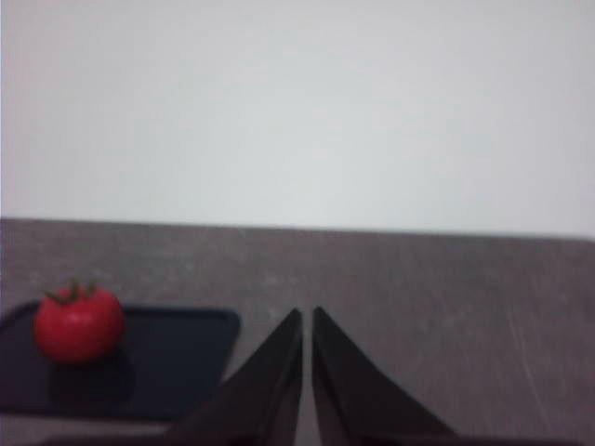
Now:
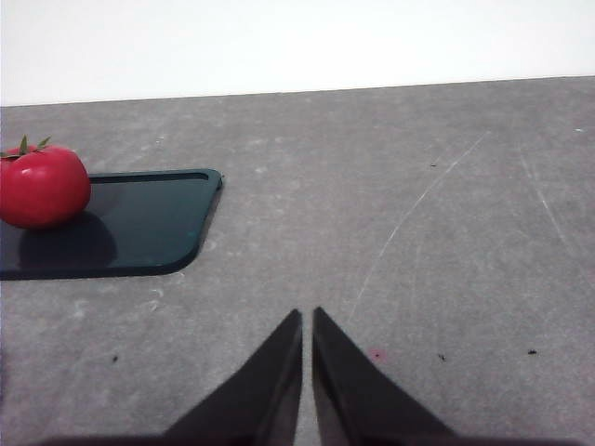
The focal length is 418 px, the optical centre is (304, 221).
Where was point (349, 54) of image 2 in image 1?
[359, 202]
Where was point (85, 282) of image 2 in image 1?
[109, 426]
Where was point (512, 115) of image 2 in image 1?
[504, 275]
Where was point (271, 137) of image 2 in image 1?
[286, 276]
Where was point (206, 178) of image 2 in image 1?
[225, 320]
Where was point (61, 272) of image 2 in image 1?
[90, 415]
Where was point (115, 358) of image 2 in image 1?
out of view
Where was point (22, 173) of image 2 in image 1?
[70, 318]
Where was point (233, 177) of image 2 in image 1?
[249, 317]
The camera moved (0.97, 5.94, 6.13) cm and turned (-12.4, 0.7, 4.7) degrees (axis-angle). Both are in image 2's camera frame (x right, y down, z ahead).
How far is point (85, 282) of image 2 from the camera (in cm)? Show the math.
Match in image 1: (109, 426)
Lens distortion: small
Without the rotation = (109, 426) rotated by (12.4, -0.7, -4.7) degrees = (131, 338)
Shift in y = 338 - 282 = 56 px
Pixels from centre = 338 - 221 = 117 px
Depth = (focal length · move down - pixels from centre · move ahead) / shift = (418 · 5.94 - 117 · 6.13) / 56 = (2482.92 - 717.21) / 56 = 1765.71 / 56 = 31.5 cm
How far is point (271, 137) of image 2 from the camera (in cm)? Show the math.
Match in image 1: (286, 276)
Lens distortion: small
Without the rotation = (286, 276) rotated by (12.4, -0.7, -4.7) degrees = (282, 187)
Shift in y = 187 - 137 = 50 px
Pixels from centre = 187 - 221 = -34 px
Depth = (focal length · move down - pixels from centre · move ahead) / shift = (418 · 5.94 - (-34) · 6.13) / 50 = (2482.92 - (-208.42)) / 50 = 2691.34 / 50 = 53.8 cm
